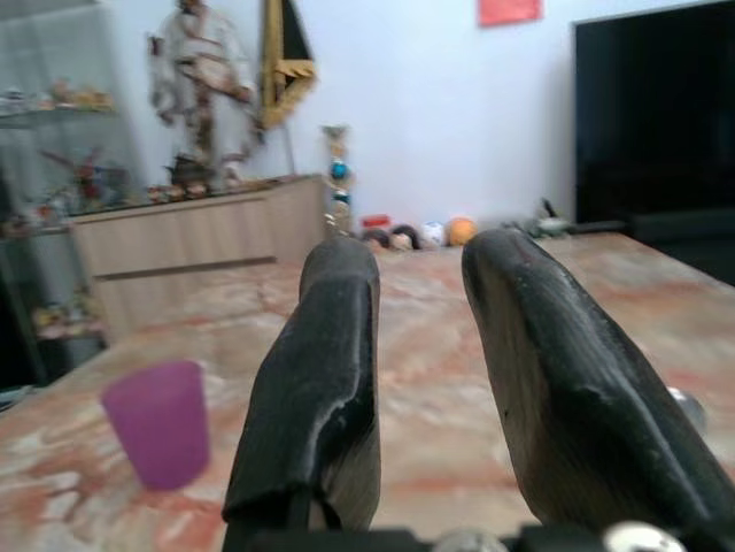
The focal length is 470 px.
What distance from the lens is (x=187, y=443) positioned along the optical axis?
35.2cm

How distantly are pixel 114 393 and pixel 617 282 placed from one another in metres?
0.679

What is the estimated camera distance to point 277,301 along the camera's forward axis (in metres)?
0.815

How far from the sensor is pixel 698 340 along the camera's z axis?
1.573 ft

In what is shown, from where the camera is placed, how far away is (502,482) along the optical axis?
1.055 feet

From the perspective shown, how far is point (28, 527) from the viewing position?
0.345 meters

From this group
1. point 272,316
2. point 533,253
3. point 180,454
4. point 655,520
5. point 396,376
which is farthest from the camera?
point 272,316

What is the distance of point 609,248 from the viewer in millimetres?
879

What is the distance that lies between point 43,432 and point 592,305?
1.882 ft

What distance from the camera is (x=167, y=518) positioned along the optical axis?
1.100 feet

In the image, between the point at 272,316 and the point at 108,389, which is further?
the point at 272,316

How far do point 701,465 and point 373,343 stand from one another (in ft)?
0.154

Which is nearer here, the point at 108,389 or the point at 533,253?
the point at 533,253

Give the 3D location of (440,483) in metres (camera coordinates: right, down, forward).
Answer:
(0.057, 0.153, 0.331)

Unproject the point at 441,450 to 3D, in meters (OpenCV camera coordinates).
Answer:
(0.064, 0.143, 0.367)

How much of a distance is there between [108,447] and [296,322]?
1.502 feet

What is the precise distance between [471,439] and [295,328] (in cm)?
34.6

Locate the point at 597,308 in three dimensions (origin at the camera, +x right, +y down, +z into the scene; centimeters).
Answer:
(3.6, 0.6, 6.9)

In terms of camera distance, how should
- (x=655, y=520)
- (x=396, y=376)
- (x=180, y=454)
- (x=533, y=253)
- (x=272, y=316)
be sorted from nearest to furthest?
(x=655, y=520), (x=533, y=253), (x=180, y=454), (x=396, y=376), (x=272, y=316)

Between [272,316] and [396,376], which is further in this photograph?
[272,316]

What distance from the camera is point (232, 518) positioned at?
6.2 cm

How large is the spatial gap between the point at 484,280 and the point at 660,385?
0.035m

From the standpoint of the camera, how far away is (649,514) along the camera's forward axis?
6.0cm
